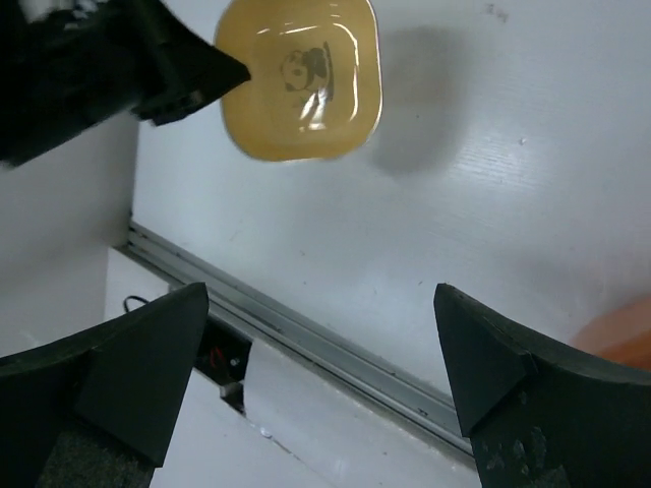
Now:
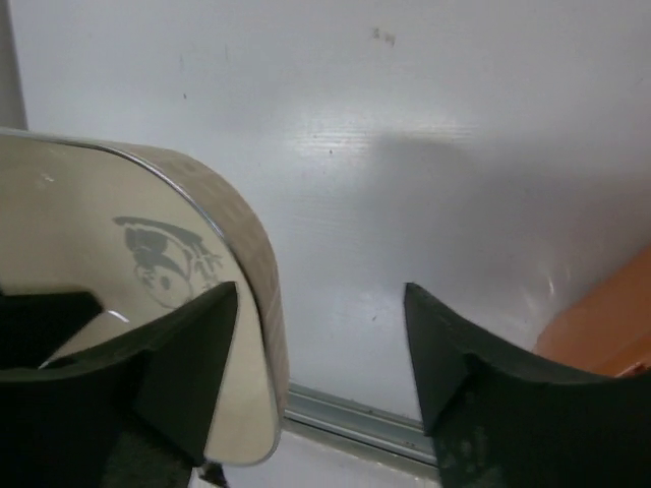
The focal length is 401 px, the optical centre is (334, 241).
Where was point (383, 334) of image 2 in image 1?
[425, 301]
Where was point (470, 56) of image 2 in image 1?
[577, 45]
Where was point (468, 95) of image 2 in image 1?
[565, 83]
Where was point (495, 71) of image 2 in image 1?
[600, 64]
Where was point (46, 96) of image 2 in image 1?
hidden
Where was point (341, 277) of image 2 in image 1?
[397, 238]
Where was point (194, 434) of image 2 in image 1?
on the gripper
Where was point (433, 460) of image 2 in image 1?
on the gripper
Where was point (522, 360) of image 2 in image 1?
on the gripper
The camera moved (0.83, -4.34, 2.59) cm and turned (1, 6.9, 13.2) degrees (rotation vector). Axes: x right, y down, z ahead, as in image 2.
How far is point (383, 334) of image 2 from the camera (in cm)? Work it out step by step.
Same point in image 1: (425, 301)
Lens distortion: small
Without the rotation = (425, 301) rotated by (-1, -6.9, -13.2) degrees = (388, 290)
Shift in y = 290 - 334 = -44 px
Pixels from centre = 290 - 241 = 49 px
Depth = (focal length * move down - pixels from centre * move ahead) / shift = (401 * (-4.34) - 49 * 2.59) / (-44) = (-1740.34 - 126.91) / (-44) = -1867.25 / (-44) = 42.4 cm
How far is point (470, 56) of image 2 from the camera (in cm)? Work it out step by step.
Same point in image 1: (577, 45)
Lens distortion: small
Without the rotation = (577, 45) rotated by (-1, -6.9, -13.2) degrees = (468, 22)
Shift in y = 22 - 56 = -34 px
Pixels from centre = 22 - 241 = -219 px
Depth = (focal length * move down - pixels from centre * move ahead) / shift = (401 * (-4.34) - (-219) * 2.59) / (-34) = (-1740.34 - (-567.21)) / (-34) = -1173.13 / (-34) = 34.5 cm
